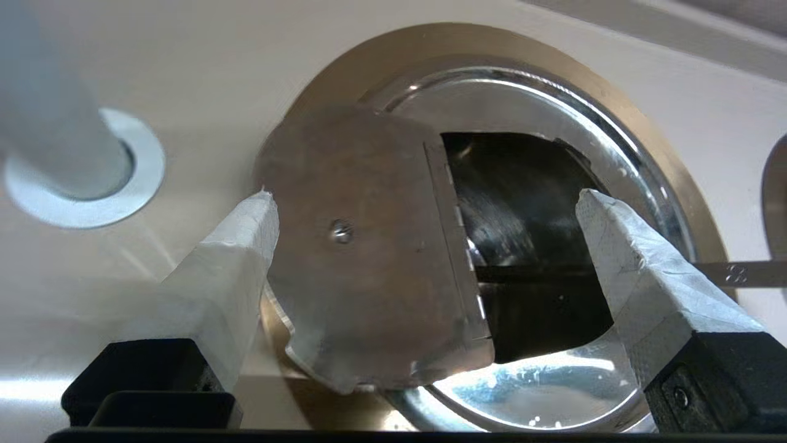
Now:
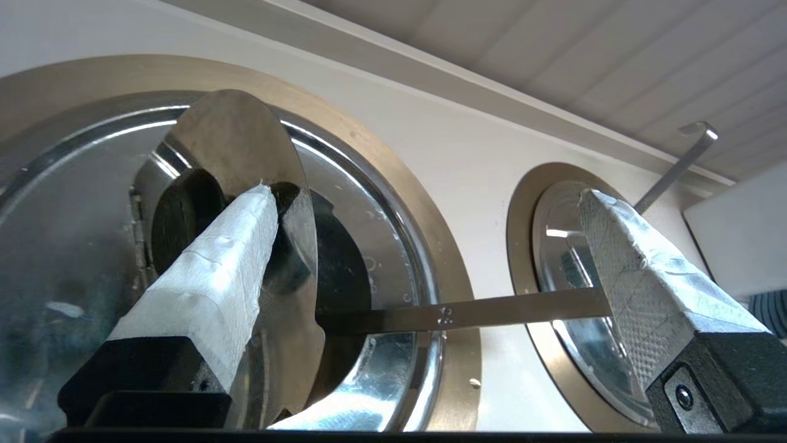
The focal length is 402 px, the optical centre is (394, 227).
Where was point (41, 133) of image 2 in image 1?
[384, 95]
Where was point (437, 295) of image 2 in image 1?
[695, 254]
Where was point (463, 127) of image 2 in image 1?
[705, 87]
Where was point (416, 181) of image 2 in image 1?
[666, 142]
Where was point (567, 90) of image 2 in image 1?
out of view
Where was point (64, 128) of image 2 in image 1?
[396, 91]
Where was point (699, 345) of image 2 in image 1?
on the gripper
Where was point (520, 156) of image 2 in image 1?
[774, 117]
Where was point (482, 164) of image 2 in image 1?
[729, 126]
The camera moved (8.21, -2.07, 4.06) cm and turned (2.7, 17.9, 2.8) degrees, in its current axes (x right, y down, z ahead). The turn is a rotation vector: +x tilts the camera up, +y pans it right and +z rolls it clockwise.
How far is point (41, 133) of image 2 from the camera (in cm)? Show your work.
Same point in image 1: (384, 95)
Lens distortion: small
Without the rotation = (384, 95) rotated by (-2.7, -17.9, -2.8) degrees = (248, 112)
Disparity in x = 248 − 41 = 207 px
Pixels from centre = 248 − 394 = -146 px
Depth = (focal length × move right − pixels from centre × move ahead) ÷ disparity = (402 × 8.21 − (-146) × 4.06) ÷ 207 = (3300.42 − (-592.76)) ÷ 207 = 3893.18 ÷ 207 = 18.8 cm
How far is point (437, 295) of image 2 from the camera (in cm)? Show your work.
Same point in image 1: (695, 254)
Lens distortion: small
Without the rotation = (695, 254) rotated by (-2.7, -17.9, -2.8) degrees = (534, 258)
Disparity in x = 534 − 437 = 97 px
Pixels from centre = 534 − 394 = 140 px
Depth = (focal length × move right − pixels from centre × move ahead) ÷ disparity = (402 × 8.21 − 140 × 4.06) ÷ 97 = (3300.42 − 568.4) ÷ 97 = 2732.02 ÷ 97 = 28.2 cm
